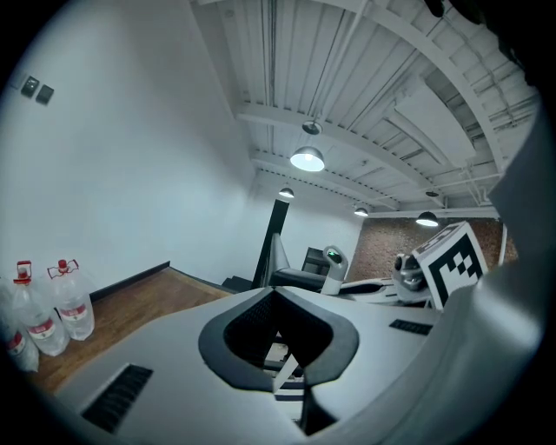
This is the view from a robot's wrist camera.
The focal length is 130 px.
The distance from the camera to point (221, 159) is 231 cm.
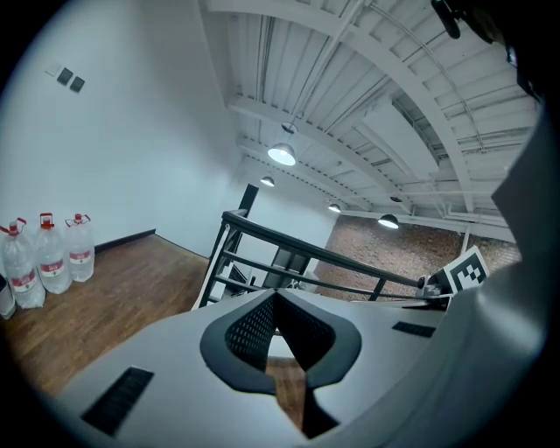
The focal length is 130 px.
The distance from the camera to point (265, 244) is 644 cm.
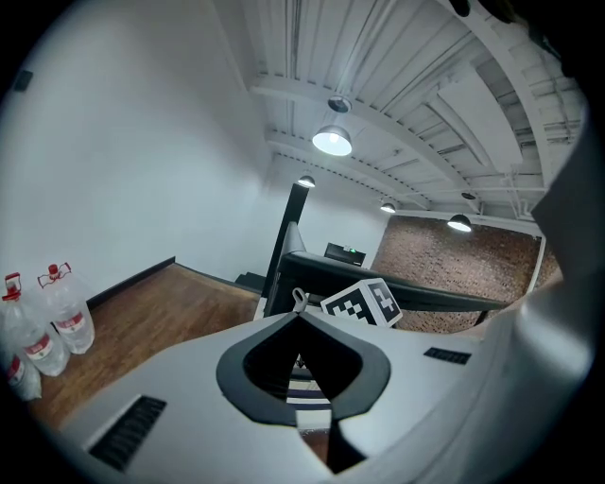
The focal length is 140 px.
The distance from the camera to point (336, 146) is 168 cm.
